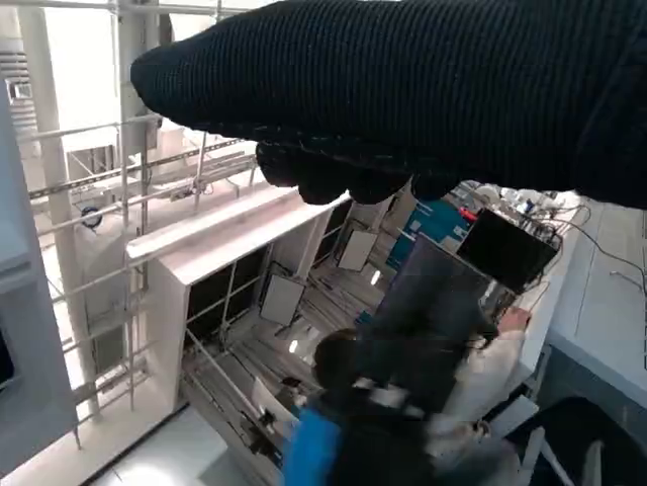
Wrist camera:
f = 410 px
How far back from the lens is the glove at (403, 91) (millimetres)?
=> The glove at (403, 91) sits about 58 mm away.
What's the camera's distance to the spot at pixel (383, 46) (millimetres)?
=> It's roughly 58 mm from the lens.
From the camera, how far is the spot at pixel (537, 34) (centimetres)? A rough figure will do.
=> 5 cm, roughly.
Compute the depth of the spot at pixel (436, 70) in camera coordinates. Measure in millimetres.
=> Approximately 55 mm.
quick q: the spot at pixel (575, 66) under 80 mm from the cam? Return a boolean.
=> true
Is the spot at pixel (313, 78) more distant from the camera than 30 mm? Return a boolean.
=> true
